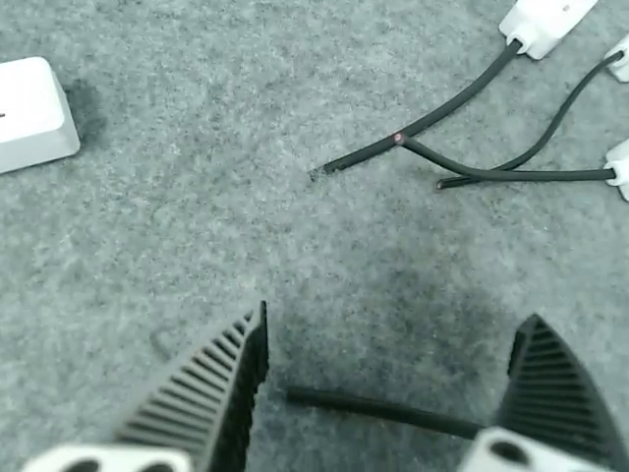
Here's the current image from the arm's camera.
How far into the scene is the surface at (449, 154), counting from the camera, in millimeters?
About 164 millimeters

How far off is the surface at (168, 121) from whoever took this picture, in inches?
About 5.6 inches

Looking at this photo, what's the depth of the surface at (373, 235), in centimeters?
About 14.8 centimeters

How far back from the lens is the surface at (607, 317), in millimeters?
About 162 millimeters

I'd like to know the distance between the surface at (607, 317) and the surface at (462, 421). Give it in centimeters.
About 7.2 centimeters

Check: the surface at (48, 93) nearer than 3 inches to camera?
No

